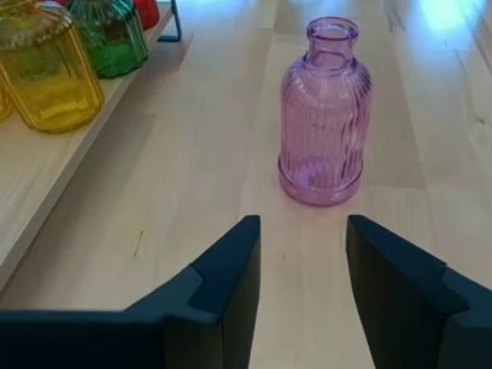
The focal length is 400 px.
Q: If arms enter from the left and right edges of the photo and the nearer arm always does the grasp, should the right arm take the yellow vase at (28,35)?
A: No.
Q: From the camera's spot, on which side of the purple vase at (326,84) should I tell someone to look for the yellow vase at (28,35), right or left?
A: Left.
